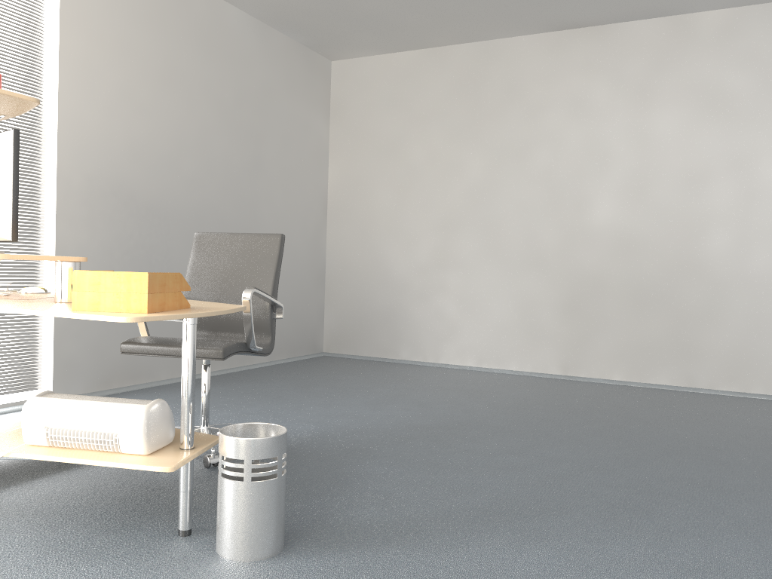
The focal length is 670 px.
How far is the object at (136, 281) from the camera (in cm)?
205.0
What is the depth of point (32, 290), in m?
2.901
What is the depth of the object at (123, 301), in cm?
205.1
